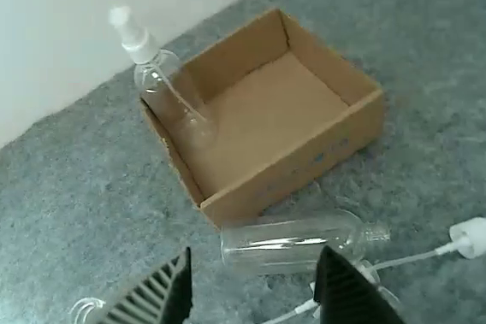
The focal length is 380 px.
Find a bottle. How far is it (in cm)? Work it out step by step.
Position in the image: (165, 84)
Opposite edges: (139, 90), (181, 63)
Apparent size = sqrt((181 - 139)**2 + (90 - 63)**2) = 50 px
Real size ~ 4.1 cm
Distance from the camera = focal length * real size / apparent size = 380 * 4.1 / 50 = 31.2 cm
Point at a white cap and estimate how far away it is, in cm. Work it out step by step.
Position in the image: (140, 44)
Opposite edges: (121, 42), (141, 27)
Apparent size = sqrt((141 - 121)**2 + (42 - 27)**2) = 25 px
Real size ~ 1.8 cm
Distance from the camera = focal length * real size / apparent size = 380 * 1.8 / 25 = 27.4 cm
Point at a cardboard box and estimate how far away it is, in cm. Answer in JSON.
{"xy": [294, 109], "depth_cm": 36.1}
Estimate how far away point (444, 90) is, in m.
0.321
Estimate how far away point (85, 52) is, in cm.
45.9
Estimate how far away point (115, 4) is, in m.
0.433
